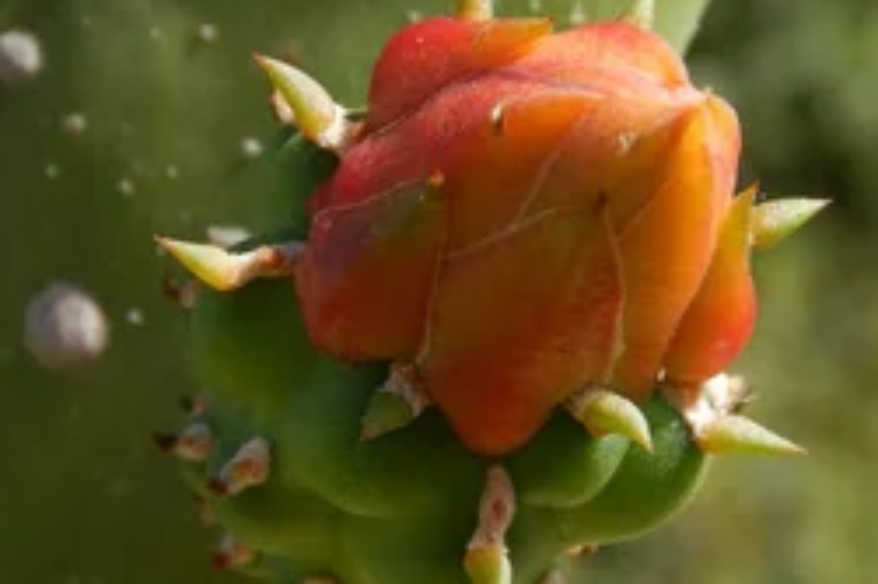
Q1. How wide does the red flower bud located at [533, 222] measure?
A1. About 2.5cm

